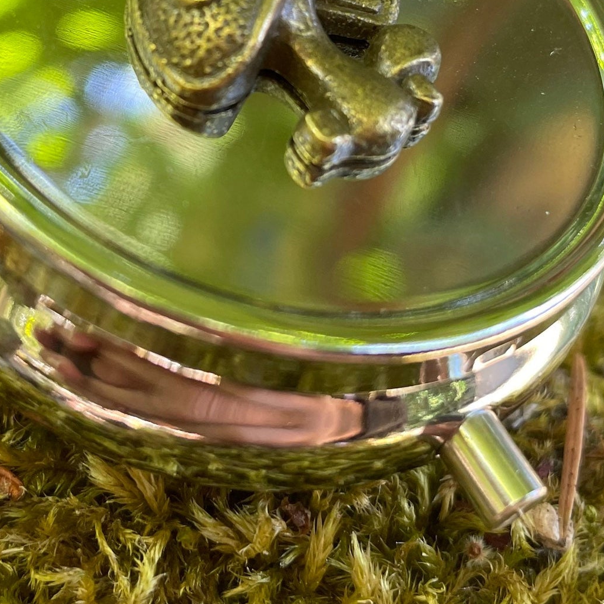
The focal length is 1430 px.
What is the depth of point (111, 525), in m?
0.09
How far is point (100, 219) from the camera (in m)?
0.08
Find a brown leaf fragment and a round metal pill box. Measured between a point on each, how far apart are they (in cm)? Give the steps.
Brown leaf fragment: pixel (573, 445), depth ≈ 9.7 cm
Round metal pill box: pixel (248, 132), depth ≈ 8.8 cm
Offset in the image plane ≈ 3.1 cm
Depth offset = 9.7 - 8.8 = 0.9 cm
Distance = √(offset in the image plane² + depth offset²) = √(3.1² + 0.9²) = 3.2 cm
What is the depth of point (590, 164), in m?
0.09
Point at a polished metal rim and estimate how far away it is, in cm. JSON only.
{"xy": [165, 291], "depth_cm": 7.9}
